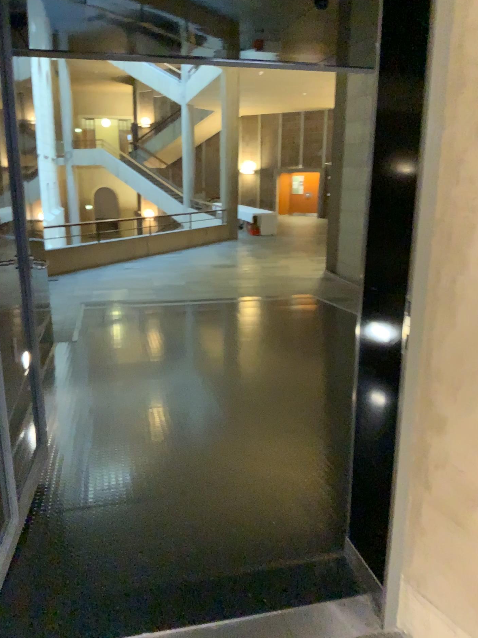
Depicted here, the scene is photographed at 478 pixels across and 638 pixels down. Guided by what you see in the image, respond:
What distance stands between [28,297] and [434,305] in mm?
1971

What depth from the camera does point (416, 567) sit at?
1695mm

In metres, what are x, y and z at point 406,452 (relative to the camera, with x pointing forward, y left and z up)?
(1.66, -0.51, -0.41)

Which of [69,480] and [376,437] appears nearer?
[376,437]

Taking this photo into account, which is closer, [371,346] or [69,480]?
[371,346]

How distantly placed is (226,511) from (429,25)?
6.69ft

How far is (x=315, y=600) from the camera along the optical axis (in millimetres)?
1929

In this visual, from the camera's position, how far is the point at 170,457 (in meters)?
3.01

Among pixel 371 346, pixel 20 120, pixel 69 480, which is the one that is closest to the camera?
pixel 371 346

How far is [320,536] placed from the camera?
2285mm

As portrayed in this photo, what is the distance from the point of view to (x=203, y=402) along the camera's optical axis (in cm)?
381

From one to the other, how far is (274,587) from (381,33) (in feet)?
6.25

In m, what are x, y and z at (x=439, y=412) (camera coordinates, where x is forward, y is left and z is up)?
(1.52, -0.56, -0.26)

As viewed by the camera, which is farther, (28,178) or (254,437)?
(254,437)

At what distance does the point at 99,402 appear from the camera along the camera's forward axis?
12.8 ft

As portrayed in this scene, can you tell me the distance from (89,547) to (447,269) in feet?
5.79

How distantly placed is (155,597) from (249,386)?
2.17 m

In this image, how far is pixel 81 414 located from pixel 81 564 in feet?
5.36

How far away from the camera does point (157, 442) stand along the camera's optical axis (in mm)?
3204

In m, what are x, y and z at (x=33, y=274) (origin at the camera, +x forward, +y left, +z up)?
(2.68, 1.01, 0.22)

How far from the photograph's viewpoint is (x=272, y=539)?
7.46ft

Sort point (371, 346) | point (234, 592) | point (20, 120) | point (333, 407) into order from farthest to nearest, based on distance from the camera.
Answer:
1. point (333, 407)
2. point (20, 120)
3. point (234, 592)
4. point (371, 346)

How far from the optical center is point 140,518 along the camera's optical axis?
2428 mm
